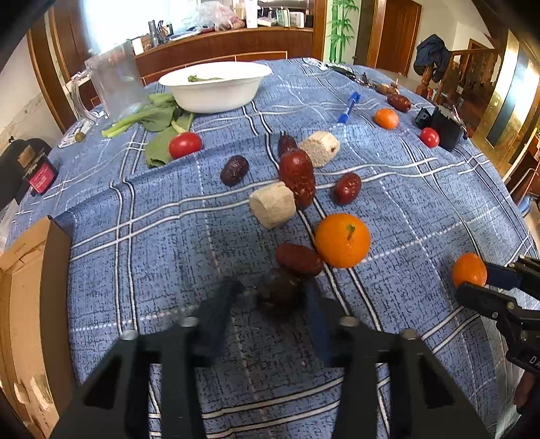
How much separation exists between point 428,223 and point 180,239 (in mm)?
208

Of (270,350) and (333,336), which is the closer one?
(333,336)

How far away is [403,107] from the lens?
254 millimetres

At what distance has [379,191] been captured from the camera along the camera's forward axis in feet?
0.55

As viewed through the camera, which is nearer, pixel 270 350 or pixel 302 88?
pixel 270 350

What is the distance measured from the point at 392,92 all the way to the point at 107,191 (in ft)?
1.53

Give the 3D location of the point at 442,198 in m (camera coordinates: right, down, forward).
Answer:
(0.182, -0.030, 0.160)

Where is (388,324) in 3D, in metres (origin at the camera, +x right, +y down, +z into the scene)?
(0.077, 0.063, 0.108)

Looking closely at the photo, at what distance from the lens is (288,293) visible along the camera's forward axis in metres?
0.11

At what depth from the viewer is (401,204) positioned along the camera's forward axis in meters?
0.16

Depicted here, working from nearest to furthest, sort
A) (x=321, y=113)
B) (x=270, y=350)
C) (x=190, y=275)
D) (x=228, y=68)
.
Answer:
(x=270, y=350), (x=190, y=275), (x=321, y=113), (x=228, y=68)

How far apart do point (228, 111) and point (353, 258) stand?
23.2cm

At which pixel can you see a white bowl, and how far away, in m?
[215, 88], 0.191 m

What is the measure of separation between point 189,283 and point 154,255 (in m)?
0.04

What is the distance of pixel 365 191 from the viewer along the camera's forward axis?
0.546 feet

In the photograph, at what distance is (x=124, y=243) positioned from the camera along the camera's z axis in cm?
14.1

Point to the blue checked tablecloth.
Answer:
[161, 243]

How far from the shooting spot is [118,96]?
208 millimetres

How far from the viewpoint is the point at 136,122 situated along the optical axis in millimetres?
241

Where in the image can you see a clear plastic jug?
(114,79)
